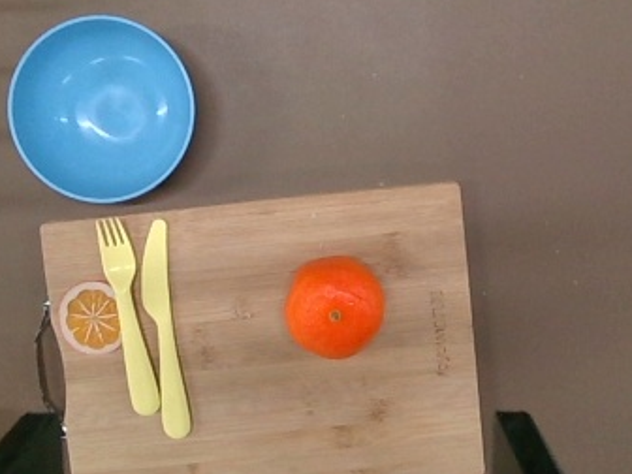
Q1. Suppose the right arm holds the small round bright orange fruit near (x=333, y=303) and the left arm holds the blue bowl near (x=100, y=108), each across its width. Which arm has its fingers farther apart, right arm or left arm?
A1. Left arm

Q2. For a product photo, which of the blue bowl near (x=100, y=108) or the small round bright orange fruit near (x=333, y=303) would fit in the smaller light tent?
A2. The small round bright orange fruit

